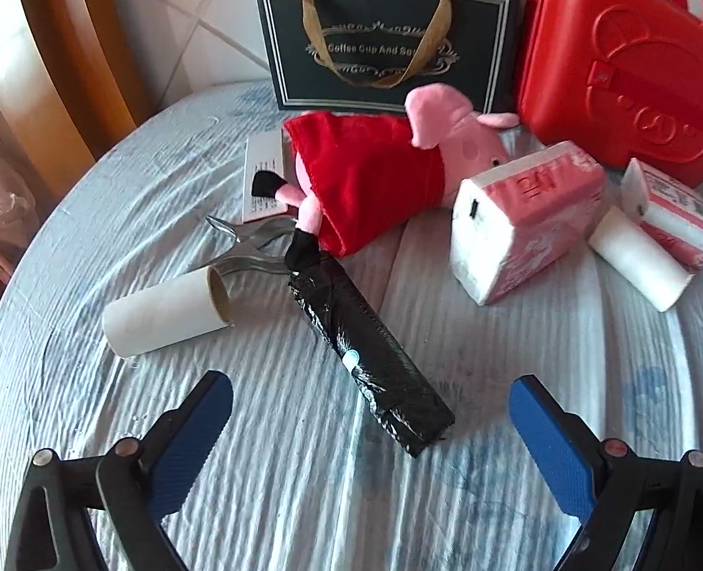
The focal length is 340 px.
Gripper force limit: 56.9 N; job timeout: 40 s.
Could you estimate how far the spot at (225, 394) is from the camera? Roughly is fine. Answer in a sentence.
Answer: Seen from the camera, the spot at (225, 394) lies at a depth of 10 cm.
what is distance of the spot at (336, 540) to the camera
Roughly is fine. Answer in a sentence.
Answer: The spot at (336, 540) lies at roughly 15 cm from the camera.
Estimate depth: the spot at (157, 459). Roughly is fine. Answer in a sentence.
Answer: The spot at (157, 459) appears at a camera distance of 6 cm.
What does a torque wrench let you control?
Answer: How tightly a bolt is turned
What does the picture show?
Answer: A robot gripper reaches over a cloth-covered table holding a plush pig, cardboard tubes, tissue packs and a black-wrapped item.
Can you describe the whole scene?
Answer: A round table with a wrinkled grey-blue cover holds a pink plush pig in red, two cardboard tubes, red and white packs, a metal tool and a long item wrapped in black plastic. A dark gift bag and a red plastic case stand at the back. Two gripper fingers with blue pads come in from the bottom.
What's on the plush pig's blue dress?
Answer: The dress is red, not blue.
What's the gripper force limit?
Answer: 56.9 N
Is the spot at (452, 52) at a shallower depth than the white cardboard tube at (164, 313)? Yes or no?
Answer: no
